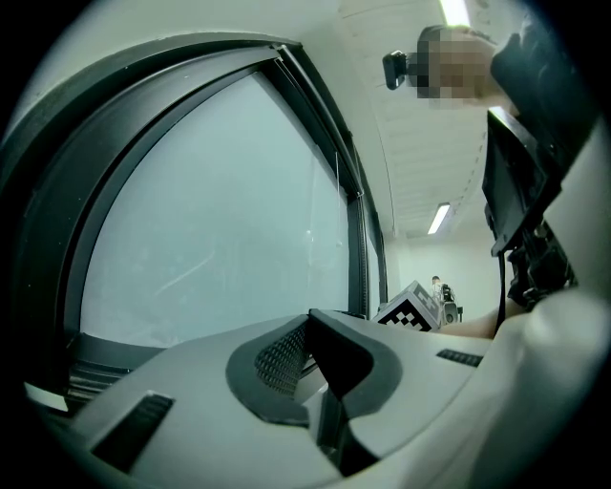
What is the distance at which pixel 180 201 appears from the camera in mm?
146

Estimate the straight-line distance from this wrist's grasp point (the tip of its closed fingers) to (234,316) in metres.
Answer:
0.153

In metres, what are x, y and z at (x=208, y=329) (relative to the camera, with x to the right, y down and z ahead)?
(-0.131, 0.114, 0.153)

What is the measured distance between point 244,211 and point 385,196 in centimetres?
241.3

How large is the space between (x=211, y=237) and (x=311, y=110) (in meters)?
0.574

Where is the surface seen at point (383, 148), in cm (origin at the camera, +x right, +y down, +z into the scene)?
(89.7, -113.5, 139.6)

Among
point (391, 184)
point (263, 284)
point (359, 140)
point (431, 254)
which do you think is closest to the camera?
point (263, 284)

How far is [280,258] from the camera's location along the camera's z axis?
0.300 meters

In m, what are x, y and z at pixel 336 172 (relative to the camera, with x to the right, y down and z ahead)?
(0.155, -0.383, 0.707)

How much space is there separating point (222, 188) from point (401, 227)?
11.275 feet

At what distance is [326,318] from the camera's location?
0.302 feet

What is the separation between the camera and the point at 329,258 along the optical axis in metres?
0.527

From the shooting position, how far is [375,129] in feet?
3.959

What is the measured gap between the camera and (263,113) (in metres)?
0.297

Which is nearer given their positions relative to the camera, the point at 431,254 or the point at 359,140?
the point at 359,140

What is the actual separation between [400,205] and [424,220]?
792 millimetres

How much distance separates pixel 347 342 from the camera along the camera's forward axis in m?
0.068

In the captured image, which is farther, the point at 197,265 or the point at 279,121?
the point at 279,121

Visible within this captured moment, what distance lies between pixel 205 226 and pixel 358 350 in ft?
0.710

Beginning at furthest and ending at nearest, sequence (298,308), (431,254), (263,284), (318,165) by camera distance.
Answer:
(431,254), (318,165), (298,308), (263,284)

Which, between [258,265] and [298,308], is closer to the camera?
[258,265]

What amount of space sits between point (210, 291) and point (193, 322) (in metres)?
0.046

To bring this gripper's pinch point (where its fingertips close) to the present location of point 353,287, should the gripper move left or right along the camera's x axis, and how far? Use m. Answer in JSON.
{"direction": "right", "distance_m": 0.218}

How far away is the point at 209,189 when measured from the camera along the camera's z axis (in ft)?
0.598

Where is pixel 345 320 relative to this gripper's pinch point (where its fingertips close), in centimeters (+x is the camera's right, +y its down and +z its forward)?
(1.8, -0.2, -2.0)

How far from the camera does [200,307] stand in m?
0.153

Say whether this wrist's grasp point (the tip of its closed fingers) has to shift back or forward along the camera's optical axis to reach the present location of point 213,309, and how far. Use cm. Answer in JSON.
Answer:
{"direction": "forward", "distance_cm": 5.6}
